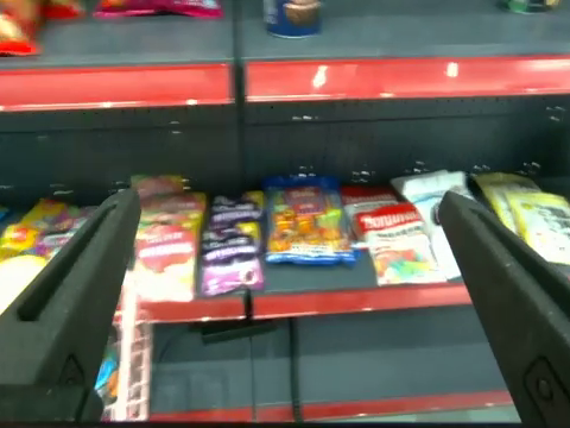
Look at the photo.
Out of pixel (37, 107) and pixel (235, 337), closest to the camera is pixel (37, 107).
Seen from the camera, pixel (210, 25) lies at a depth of 0.483 m.
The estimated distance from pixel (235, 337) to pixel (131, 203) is 0.996 m.
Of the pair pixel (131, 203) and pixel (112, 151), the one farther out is pixel (112, 151).
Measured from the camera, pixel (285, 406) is 0.933 m away.
